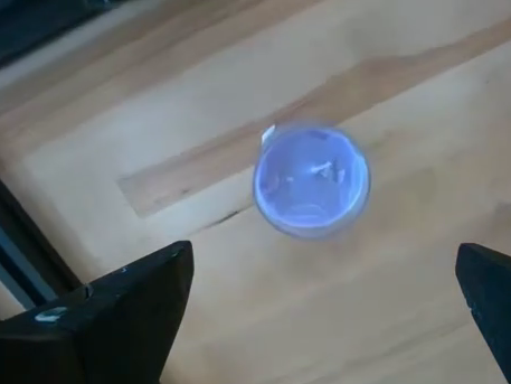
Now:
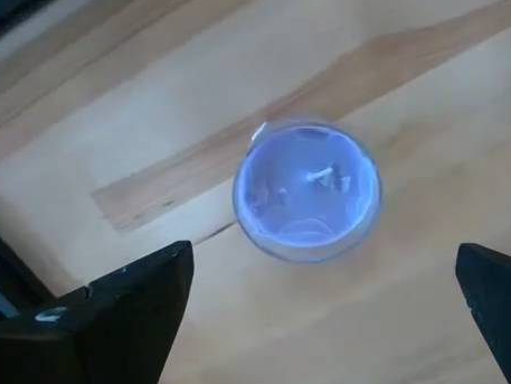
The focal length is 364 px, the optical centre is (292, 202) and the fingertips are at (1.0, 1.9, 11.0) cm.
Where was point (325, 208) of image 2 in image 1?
[324, 195]
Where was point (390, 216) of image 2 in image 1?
[377, 206]
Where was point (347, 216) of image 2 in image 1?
[341, 203]
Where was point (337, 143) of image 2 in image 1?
[335, 142]
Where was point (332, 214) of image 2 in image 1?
[329, 200]
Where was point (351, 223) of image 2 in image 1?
[344, 208]
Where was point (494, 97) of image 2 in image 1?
[460, 114]
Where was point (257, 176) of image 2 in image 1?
[271, 168]
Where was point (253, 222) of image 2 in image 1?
[265, 205]
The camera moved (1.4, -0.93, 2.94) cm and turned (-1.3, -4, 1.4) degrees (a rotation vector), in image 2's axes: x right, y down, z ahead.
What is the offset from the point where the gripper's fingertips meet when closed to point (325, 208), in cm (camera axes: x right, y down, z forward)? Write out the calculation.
Match in image 1: (324, 195)
Lens distortion: small
Without the rotation = (324, 195) rotated by (1.3, 4, -1.4) degrees = (350, 186)
Parallax in x = 350 - 325 = 25 px
Pixels from centre = 350 - 292 = 58 px
Depth = (focal length × move right - pixels from centre × move ahead) / parallax = (364 × 1.4 - 58 × 2.94) / 25 = (509.6 - 170.52) / 25 = 339.08 / 25 = 13.6 cm
Right of the camera = (x - centre x) × depth / focal length = (325 - 292) × 13.6 / 364 = 1.2 cm
Down from the camera = (y - centre y) × depth / focal length = (208 - 202) × 13.6 / 364 = 0.2 cm
From the fingertips = (right, down, depth) - fingertips = (1.2, 0.2, 13.6) - (1.0, 1.9, 11.0) = (0.2, -1.7, 2.6) cm
Between the fingers? no
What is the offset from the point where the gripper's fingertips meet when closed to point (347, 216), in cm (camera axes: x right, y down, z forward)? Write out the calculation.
Match in image 1: (341, 203)
Lens distortion: small
Without the rotation = (341, 203) rotated by (1.3, 4, -1.4) degrees = (367, 193)
Parallax in y = 193 - 216 = -23 px
Pixels from centre = 193 - 202 = -9 px
Depth = (focal length × move down - pixels from centre × move ahead) / parallax = (364 × (-0.93) - (-9) × 2.94) / (-23) = (-338.52 - (-26.46)) / (-23) = -312.06 / (-23) = 13.6 cm
Right of the camera = (x - centre x) × depth / focal length = (347 - 292) × 13.6 / 364 = 2.1 cm
Down from the camera = (y - centre y) × depth / focal length = (216 - 202) × 13.6 / 364 = 0.5 cm
From the fingertips = (right, down, depth) - fingertips = (2.1, 0.5, 13.6) - (1.0, 1.9, 11.0) = (1.1, -1.4, 2.6) cm
Between the fingers? no
